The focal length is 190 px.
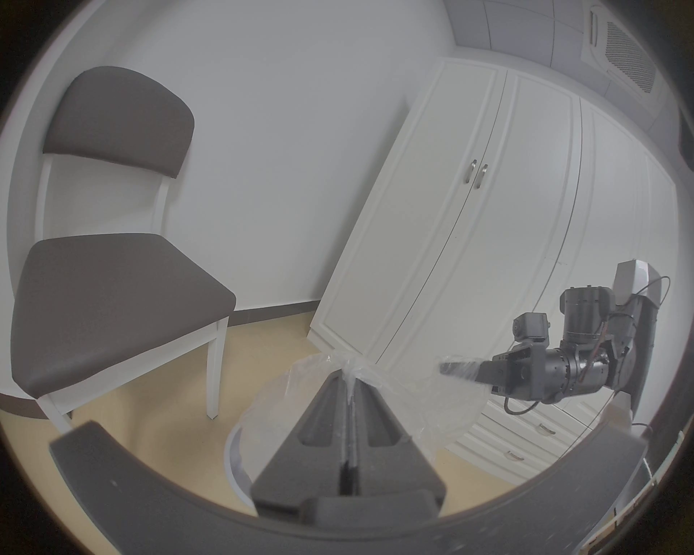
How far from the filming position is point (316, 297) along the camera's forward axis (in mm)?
1299

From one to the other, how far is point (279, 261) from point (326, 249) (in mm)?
327

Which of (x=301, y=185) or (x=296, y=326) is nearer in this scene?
(x=301, y=185)

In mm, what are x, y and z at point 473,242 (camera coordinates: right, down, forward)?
(458, -127, 593)

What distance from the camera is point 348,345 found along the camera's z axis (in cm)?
86.2

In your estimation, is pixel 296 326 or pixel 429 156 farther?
pixel 296 326

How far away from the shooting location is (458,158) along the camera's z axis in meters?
0.603

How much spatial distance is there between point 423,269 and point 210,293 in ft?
2.211

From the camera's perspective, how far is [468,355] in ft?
1.937

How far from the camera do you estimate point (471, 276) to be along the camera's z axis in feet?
1.963

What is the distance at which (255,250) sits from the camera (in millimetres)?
745

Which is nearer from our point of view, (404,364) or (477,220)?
(477,220)

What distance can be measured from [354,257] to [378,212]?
0.226 metres

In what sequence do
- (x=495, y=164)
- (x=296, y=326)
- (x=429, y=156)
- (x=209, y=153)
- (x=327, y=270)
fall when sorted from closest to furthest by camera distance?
1. (x=209, y=153)
2. (x=495, y=164)
3. (x=429, y=156)
4. (x=296, y=326)
5. (x=327, y=270)

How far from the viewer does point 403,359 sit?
2.373ft

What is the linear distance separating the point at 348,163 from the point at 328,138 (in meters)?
0.203

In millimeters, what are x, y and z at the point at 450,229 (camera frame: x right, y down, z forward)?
(390, -182, 633)

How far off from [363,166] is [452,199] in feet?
1.903

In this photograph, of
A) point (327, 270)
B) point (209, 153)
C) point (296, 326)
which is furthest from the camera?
point (327, 270)

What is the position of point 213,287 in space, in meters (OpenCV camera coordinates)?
(-0.255, 0.018, 0.311)

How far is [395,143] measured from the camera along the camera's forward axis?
738 millimetres

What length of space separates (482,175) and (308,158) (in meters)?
0.699

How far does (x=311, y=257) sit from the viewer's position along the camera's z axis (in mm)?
1048
